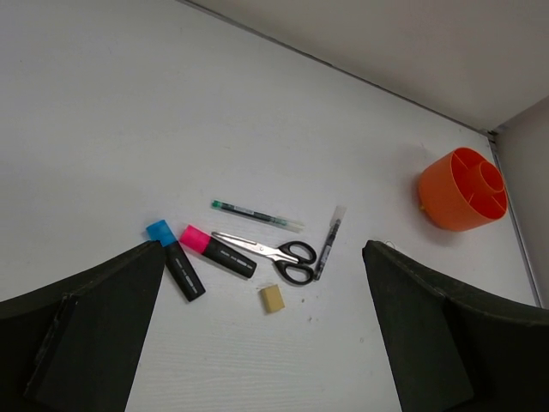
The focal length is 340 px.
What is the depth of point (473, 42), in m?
0.67
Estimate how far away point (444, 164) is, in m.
0.60
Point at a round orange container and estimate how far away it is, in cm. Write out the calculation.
Location: (461, 188)
Edges: (449, 154), (473, 227)
Apparent size = sqrt((473 - 449)^2 + (227 - 154)^2) = 77 px
True size ≈ 13.8 cm
Distance = focal length * true size / apparent size = 340 * 13.8 / 77 = 60.9 cm
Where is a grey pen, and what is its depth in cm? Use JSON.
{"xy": [340, 210], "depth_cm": 56.2}
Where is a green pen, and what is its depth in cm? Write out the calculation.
Location: (280, 222)
Edges: (211, 204), (302, 228)
Apparent size = sqrt((302 - 211)^2 + (228 - 204)^2) = 94 px
True size ≈ 14.3 cm
Distance = focal length * true size / apparent size = 340 * 14.3 / 94 = 51.7 cm
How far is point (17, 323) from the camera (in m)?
0.07
